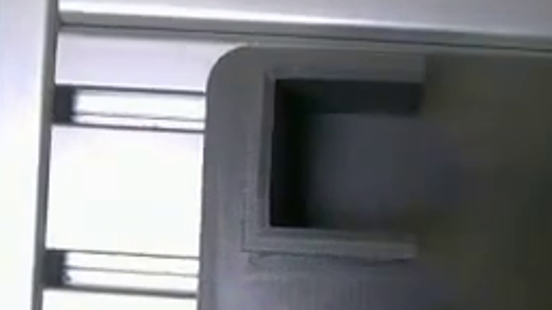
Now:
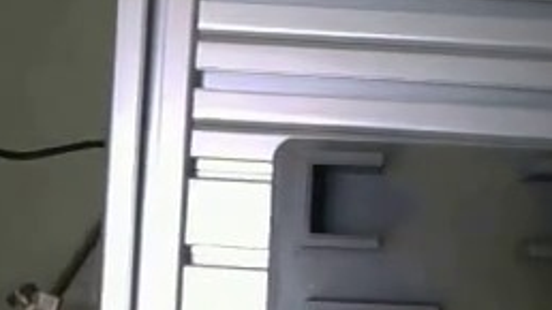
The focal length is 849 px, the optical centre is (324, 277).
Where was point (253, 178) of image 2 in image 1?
[171, 125]
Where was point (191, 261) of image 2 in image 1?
[58, 281]
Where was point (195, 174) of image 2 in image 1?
[66, 118]
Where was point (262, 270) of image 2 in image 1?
[184, 296]
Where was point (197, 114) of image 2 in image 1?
[68, 6]
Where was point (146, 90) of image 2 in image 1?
out of view
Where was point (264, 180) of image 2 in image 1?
[190, 129]
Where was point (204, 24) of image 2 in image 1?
out of view
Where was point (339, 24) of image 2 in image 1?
out of view
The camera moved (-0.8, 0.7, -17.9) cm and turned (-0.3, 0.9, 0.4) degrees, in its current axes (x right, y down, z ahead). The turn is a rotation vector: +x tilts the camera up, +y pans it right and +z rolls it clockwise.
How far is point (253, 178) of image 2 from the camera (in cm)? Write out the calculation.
Same point in image 1: (171, 125)
Lens distortion: small
With the camera's turn undone = (171, 125) rotated by (0.3, -0.9, -0.4) degrees = (156, 121)
Parallax in x = 156 - 253 = -97 px
Pixels from centre = 156 - 324 = -168 px
Depth = (focal length * move right - pixels from centre * move ahead) / parallax = (849 * (-0.8) - (-168) * (-17.9)) / (-97) = (-679.2 - 3007.2) / (-97) = -3686.4 / (-97) = 38.0 cm
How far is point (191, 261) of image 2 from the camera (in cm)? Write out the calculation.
Same point in image 1: (58, 281)
Lens distortion: small
With the camera's turn undone = (58, 281) rotated by (0.3, -0.9, -0.4) degrees = (43, 278)
Parallax in x = 43 - 191 = -148 px
Pixels from centre = 43 - 324 = -281 px
Depth = (focal length * move right - pixels from centre * move ahead) / parallax = (849 * (-0.8) - (-281) * (-17.9)) / (-148) = (-679.2 - 5029.9) / (-148) = -5709.1 / (-148) = 38.6 cm
